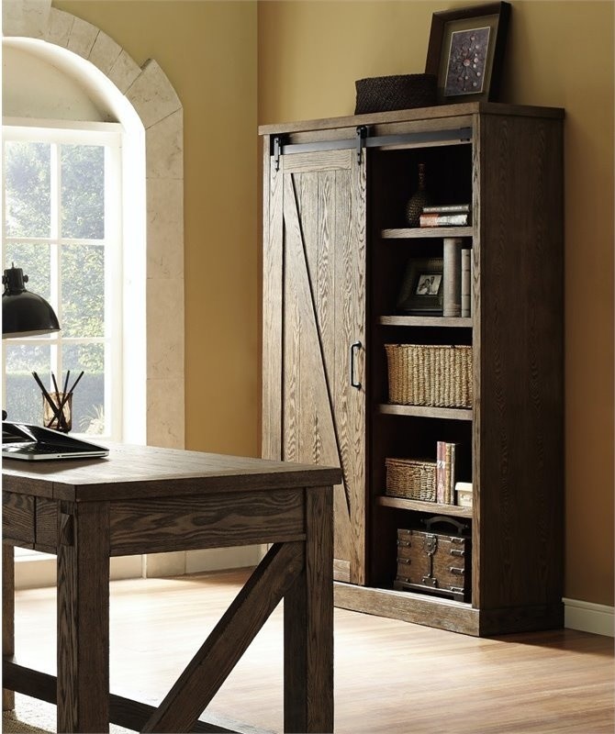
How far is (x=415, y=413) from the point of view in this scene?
7.71 metres

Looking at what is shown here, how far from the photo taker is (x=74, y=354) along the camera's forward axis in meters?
9.36

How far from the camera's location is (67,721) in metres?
3.76

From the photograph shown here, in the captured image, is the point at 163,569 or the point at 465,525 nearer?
the point at 465,525

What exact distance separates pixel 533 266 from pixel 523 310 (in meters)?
0.19

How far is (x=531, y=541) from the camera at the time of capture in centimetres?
743

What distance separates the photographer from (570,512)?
7.53 meters

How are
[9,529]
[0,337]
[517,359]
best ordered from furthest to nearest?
[517,359] → [9,529] → [0,337]

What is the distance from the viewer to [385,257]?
803 centimetres

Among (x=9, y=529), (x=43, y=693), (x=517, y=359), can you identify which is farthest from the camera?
(x=517, y=359)

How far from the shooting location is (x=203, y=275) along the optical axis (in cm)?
960

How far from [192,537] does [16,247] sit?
17.6 feet

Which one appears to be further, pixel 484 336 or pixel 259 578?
pixel 484 336

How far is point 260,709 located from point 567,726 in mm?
995

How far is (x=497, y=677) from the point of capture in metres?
6.27

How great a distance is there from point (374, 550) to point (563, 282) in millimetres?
1509

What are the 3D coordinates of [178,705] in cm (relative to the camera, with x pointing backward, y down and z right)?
(-403, 77, -29)

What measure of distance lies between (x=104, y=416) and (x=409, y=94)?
2.69 m

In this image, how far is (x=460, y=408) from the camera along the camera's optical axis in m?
7.46

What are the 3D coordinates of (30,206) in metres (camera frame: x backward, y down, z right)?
(-9.16, -0.83, -1.44)

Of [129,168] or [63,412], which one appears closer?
[63,412]

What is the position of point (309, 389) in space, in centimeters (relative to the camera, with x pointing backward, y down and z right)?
(-836, 11, 1)

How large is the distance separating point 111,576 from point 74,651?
17.6 feet
